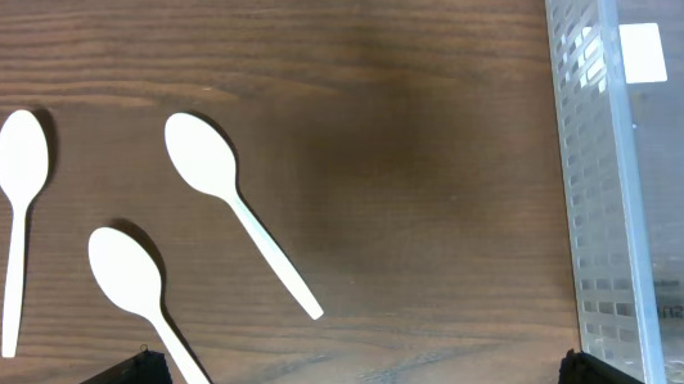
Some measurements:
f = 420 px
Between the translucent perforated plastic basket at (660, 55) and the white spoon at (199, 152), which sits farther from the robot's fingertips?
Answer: The translucent perforated plastic basket
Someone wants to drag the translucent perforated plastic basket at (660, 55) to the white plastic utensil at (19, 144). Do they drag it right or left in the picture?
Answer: Left
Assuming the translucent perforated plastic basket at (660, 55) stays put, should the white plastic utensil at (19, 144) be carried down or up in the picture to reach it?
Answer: Up
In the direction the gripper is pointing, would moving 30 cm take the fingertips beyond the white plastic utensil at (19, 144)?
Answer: Yes
